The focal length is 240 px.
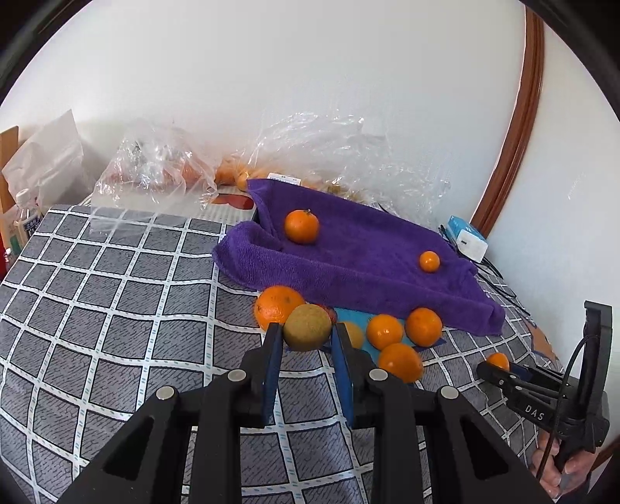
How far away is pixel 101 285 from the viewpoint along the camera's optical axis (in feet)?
0.480

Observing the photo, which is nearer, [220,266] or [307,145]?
[220,266]

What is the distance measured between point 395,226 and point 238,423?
0.392 m

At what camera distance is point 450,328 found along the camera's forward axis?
0.802 feet

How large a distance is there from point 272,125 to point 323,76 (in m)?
0.158

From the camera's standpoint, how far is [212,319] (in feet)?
0.530

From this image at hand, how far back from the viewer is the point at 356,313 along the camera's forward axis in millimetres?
220

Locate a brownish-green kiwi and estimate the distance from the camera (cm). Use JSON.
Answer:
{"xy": [306, 327], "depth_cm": 11.2}

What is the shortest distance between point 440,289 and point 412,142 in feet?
1.220

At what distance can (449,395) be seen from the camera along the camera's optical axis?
0.203 ft

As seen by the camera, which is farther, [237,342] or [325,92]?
[325,92]

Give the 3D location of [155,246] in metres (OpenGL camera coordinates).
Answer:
(-0.148, 0.022, -0.202)

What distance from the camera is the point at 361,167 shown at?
1.431 ft

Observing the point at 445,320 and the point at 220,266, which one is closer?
the point at 220,266

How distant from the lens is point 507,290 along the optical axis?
419mm

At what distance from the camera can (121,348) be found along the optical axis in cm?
11.8

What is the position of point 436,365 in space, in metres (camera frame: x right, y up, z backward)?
(0.126, -0.093, -0.194)

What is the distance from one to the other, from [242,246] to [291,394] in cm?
12.1
